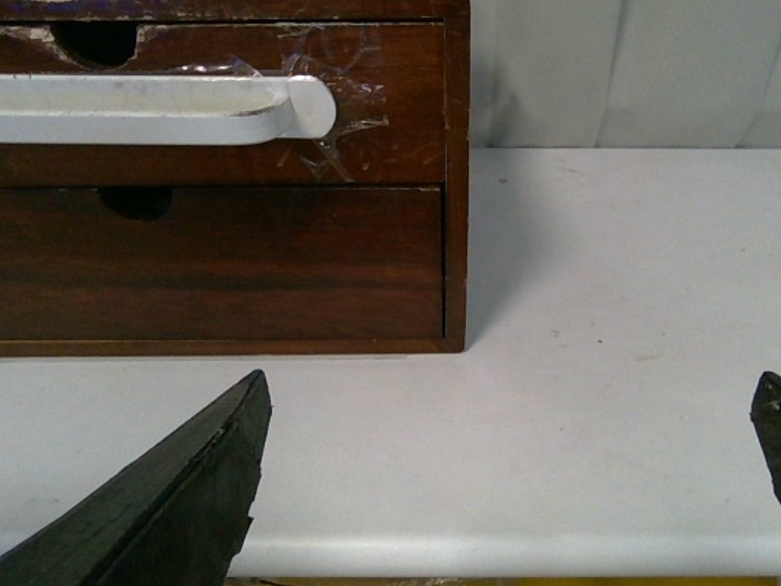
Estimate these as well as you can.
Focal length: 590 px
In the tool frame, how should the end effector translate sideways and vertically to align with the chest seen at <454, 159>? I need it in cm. The gripper should go 0.7 cm to the left and 3.9 cm down.
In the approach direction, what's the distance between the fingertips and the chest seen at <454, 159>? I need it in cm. Something like 21.0 cm.
